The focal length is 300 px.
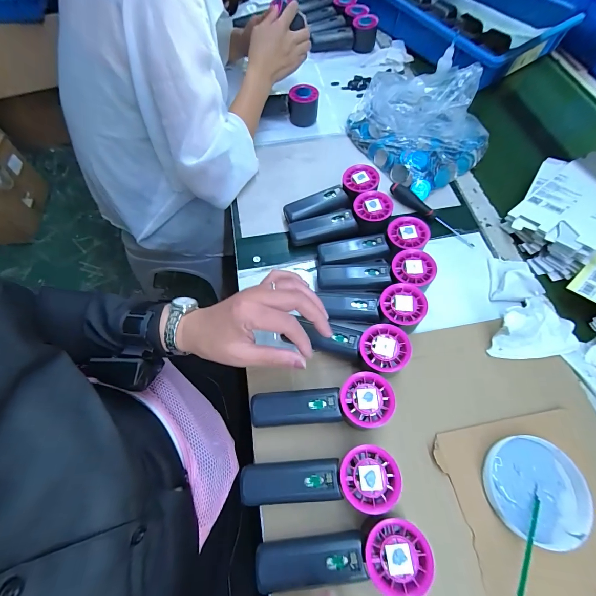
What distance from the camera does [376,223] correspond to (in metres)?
0.444

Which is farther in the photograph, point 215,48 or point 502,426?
point 215,48

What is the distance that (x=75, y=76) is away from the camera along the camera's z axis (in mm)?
467

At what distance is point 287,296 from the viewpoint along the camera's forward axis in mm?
306

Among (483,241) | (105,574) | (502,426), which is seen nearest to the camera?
(105,574)

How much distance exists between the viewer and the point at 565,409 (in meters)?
0.368

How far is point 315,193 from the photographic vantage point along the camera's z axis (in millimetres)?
488

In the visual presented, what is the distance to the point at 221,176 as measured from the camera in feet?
1.544

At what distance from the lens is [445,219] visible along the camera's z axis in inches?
19.67

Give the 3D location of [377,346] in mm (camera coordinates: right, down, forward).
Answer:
(93, 57, 353)

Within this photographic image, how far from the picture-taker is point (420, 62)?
706mm

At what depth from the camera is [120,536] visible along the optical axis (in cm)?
19.7

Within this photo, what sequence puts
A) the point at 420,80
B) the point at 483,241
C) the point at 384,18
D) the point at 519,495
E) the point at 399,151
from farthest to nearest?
the point at 384,18 > the point at 420,80 > the point at 399,151 > the point at 483,241 > the point at 519,495

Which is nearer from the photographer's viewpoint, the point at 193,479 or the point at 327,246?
the point at 193,479

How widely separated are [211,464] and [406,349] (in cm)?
27.4

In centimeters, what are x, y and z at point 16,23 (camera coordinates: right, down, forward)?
(-106.5, -103.8, 114.2)

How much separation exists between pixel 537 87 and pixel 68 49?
1.054 m

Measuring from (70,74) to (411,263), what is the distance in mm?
593

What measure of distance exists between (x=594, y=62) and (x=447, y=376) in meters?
0.921

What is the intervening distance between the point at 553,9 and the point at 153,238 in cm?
116.9

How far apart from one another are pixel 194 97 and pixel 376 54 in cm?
54.3

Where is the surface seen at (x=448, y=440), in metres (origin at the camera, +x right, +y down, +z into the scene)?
(0.176, 0.166, 0.352)

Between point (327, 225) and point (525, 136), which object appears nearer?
point (327, 225)
